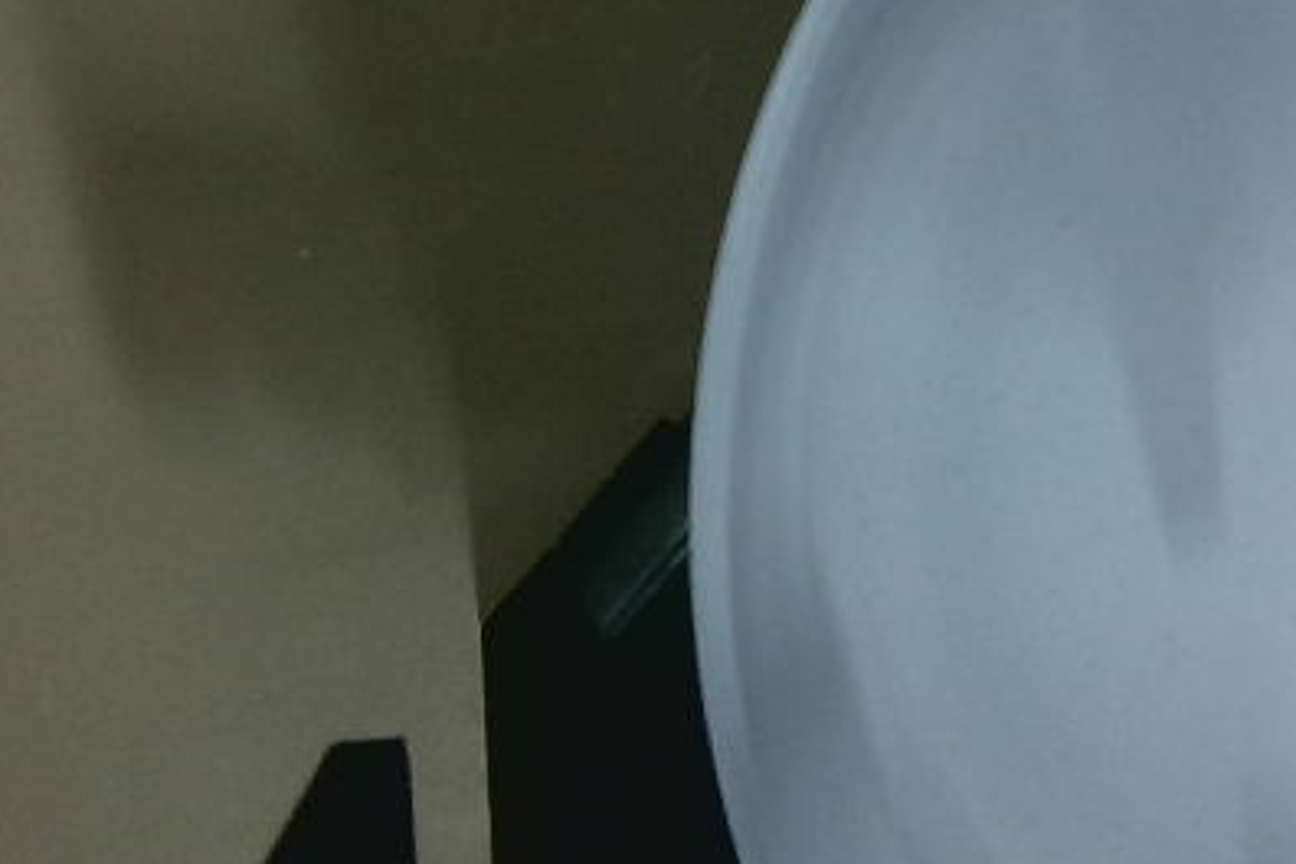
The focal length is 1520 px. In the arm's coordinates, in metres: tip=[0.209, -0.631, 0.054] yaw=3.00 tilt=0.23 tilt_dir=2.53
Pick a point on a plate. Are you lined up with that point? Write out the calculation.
Plate: at (1248, 328)
Where the gripper would land: (849, 744)
Gap right in the picture ~ 0.063 m
Gap up in the picture ~ 0.033 m
Picture right, in the arm's axes = (cos(yaw), sin(yaw)) = (cos(3.00), sin(3.00)) = (-0.990, 0.141)
Picture up, in the arm's axes = (-sin(yaw), cos(yaw)) = (-0.141, -0.990)
Move = gap right * picture right + gap up * picture up = 0.063 * (-0.990, 0.141) + 0.033 * (-0.141, -0.990) = (-0.067, -0.024) m
Target = tip + move = (0.209, -0.631) + (-0.067, -0.024) = (0.142, -0.655) m
Length of the move = sqrt((-0.067)**2 + (-0.024)**2) = 0.071 m
Lined up (within 0.02 m)? 0.071 >= 0.02, so no
